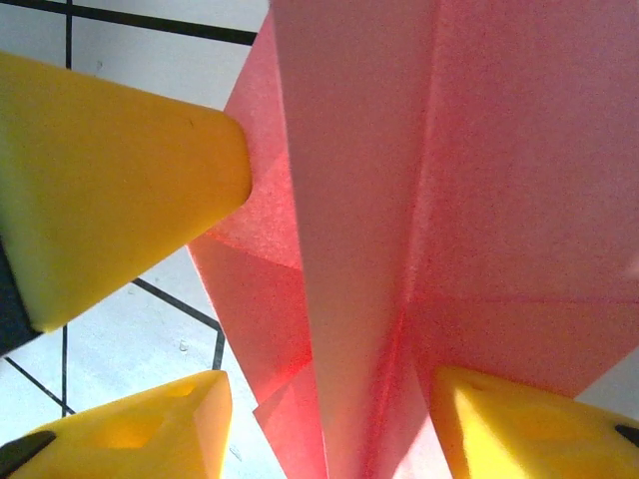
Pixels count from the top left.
What distance separates the surface at (466, 253) from the surface at (507, 229)? Answer: Approx. 1.0 centimeters
How far away from the viewer does the surface at (466, 253) sit? Answer: Approx. 9.1 centimeters
depth from camera for the surface at (570, 273) Answer: Approx. 8.1 centimeters
